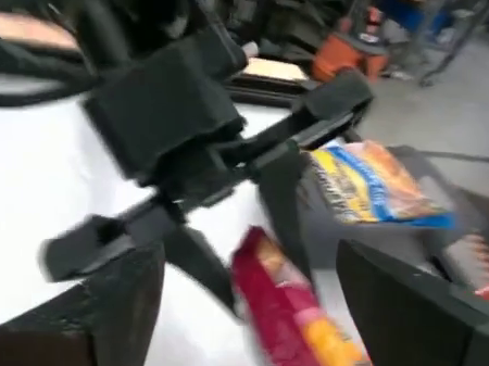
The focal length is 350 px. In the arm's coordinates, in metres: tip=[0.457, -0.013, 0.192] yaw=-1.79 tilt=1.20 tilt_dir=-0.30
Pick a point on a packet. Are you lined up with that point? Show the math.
Packet: at (289, 315)
Where the gripper would land if lowered straight down: below the image
Gap right in the image ~ 0.025 m
Gap up in the image ~ -0.002 m
Image right, in the arm's axes = (cos(yaw), sin(yaw)) = (cos(-1.79), sin(-1.79)) = (-0.217, -0.976)
Image up, in the arm's axes = (-sin(yaw), cos(yaw)) = (0.976, -0.217)
Move = gap right * image right + gap up * image up = 0.025 * (-0.217, -0.976) + (-0.002) * (0.976, -0.217) = (-0.007, -0.024) m
Target = tip + move = (0.457, -0.013) + (-0.007, -0.024) = (0.450, -0.037) m
Length of the move = sqrt((-0.007)**2 + (-0.024)**2) = 0.025 m
Lined up (within 0.02 m)? 0.025 >= 0.02, so no
